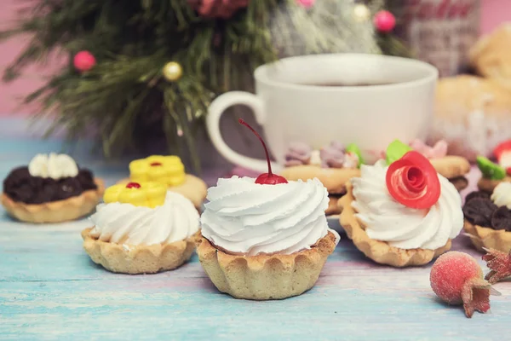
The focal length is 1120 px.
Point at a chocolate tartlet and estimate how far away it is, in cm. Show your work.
Position in the image: (46, 186)
Edges: (3, 187), (97, 185)
Size in pixels = √((97 - 3)² + (187 - 185)²) = 94 px
True size ≈ 5.1 cm
Distance from the camera = focal length · true size / size in pixels = 1120 · 5.1 / 94 = 60.8 cm
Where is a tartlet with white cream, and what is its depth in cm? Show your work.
Position in the image: (141, 229)
Edges: (83, 238), (198, 221)
Size in pixels = √((198 - 83)² + (238 - 221)²) = 116 px
True size ≈ 5.6 cm
Distance from the camera = focal length · true size / size in pixels = 1120 · 5.6 / 116 = 54.1 cm
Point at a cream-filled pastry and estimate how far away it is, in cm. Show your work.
Position in the image: (265, 234)
Edges: (198, 258), (324, 214)
Size in pixels = √((324 - 198)² + (258 - 214)²) = 133 px
True size ≈ 6.0 cm
Distance from the camera = focal length · true size / size in pixels = 1120 · 6.0 / 133 = 50.5 cm
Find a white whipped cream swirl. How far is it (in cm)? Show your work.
Position in the image: (266, 216)
Edges: (201, 217), (324, 214)
Size in pixels = √((324 - 201)² + (217 - 214)²) = 123 px
True size ≈ 5.5 cm
Distance from the camera = focal length · true size / size in pixels = 1120 · 5.5 / 123 = 50.1 cm
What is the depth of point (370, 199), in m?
0.540
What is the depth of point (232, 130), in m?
0.688
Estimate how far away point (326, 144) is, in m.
0.601
